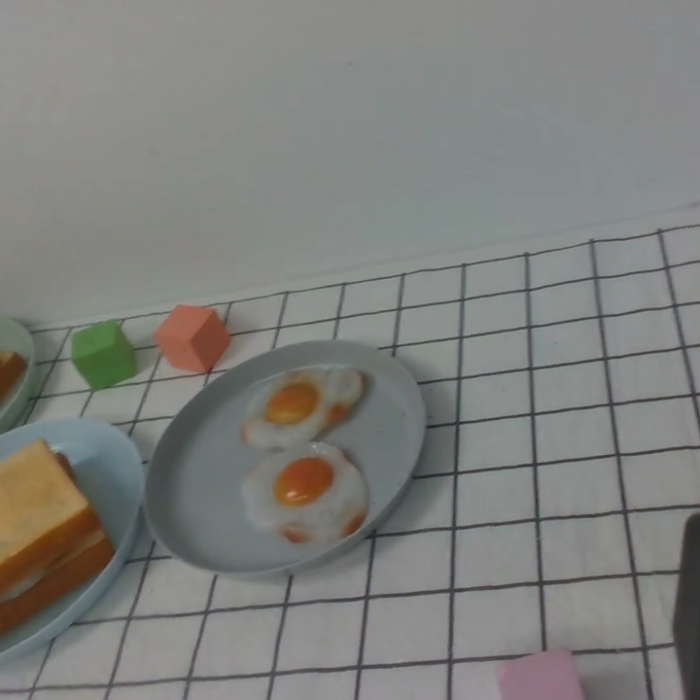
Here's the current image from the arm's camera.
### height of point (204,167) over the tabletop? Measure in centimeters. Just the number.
11.2

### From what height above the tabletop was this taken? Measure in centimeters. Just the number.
41.7

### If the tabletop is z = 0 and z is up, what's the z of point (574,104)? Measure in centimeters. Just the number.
10.3

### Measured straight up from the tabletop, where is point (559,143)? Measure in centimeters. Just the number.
7.6

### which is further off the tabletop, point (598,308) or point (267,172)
point (267,172)

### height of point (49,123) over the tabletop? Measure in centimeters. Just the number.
17.0

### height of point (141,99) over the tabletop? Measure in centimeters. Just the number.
17.3

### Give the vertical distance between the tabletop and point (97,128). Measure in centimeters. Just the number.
15.9

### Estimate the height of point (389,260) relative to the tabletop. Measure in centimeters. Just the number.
0.0

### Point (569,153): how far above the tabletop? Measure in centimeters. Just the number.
6.7

